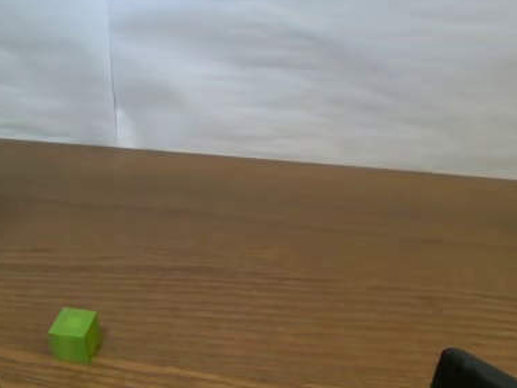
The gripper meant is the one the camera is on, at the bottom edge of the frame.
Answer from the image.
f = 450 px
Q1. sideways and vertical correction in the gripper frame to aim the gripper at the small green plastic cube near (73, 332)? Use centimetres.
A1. left: 9.6cm, then down: 13.0cm

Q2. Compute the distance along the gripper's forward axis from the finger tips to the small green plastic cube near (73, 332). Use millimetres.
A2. 161mm

